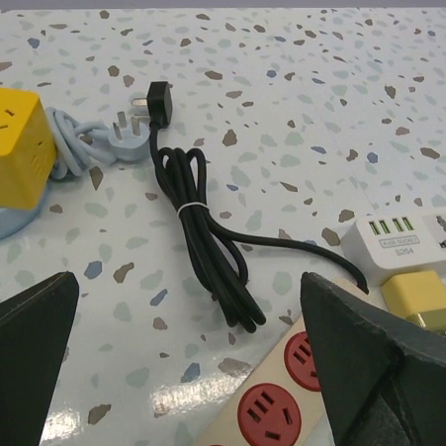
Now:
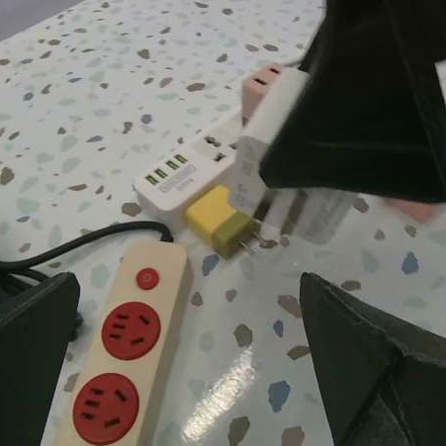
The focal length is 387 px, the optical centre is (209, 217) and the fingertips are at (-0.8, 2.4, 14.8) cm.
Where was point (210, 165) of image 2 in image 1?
[434, 247]
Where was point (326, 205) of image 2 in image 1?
out of view
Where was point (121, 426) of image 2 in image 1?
[279, 444]
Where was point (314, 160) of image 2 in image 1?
out of view
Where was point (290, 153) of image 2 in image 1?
out of view
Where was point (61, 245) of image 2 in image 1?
[266, 237]
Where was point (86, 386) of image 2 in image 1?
[259, 386]
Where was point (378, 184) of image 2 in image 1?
out of view
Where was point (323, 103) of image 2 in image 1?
out of view
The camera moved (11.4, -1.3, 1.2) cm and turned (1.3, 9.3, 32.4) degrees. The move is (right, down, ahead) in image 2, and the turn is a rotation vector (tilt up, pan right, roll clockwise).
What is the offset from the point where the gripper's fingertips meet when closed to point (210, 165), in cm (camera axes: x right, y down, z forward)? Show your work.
Same point in image 1: (434, 247)
Lens distortion: small
Without the rotation = (434, 247) rotated by (-1.3, -9.3, -32.4) degrees = (344, 153)
Parallax in x = 344 − 210 = 134 px
Pixels from centre = 344 − 209 = 135 px
Depth = (focal length × move right − pixels from centre × move ahead) ÷ parallax = (387 × 11.4 − 135 × 1.2) ÷ 134 = (4411.8 − 162) ÷ 134 = 4249.8 ÷ 134 = 31.7 cm
Right of the camera = (x − centre x) × depth ÷ focal length = (210 − 209) × 31.7 ÷ 387 = 0.1 cm
Down from the camera = (y − centre y) × depth ÷ focal length = (165 − 217) × 31.7 ÷ 387 = -4.3 cm
Offset = (right, down, depth) − fingertips = (0.1, -4.3, 31.7) − (-0.8, 2.4, 14.8) = (0.9, -6.7, 16.9) cm
If I closed now, would that point be between the fingertips? no
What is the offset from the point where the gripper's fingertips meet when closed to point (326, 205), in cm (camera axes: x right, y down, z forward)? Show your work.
Same point in image 1: out of view, so can't triangulate
Depth by eye ≈ 17.8 cm
Right of the camera = (x − centre x) × depth ÷ focal length = (326 − 209) × 17.8 ÷ 387 = 5.4 cm
Down from the camera = (y − centre y) × depth ÷ focal length = (205 − 217) × 17.8 ÷ 387 = -0.6 cm
Offset = (right, down, depth) − fingertips = (5.4, -0.6, 17.8) − (-0.8, 2.4, 14.8) = (6.2, -3.0, 3.0) cm
If I closed now, would that point be between the fingertips? no
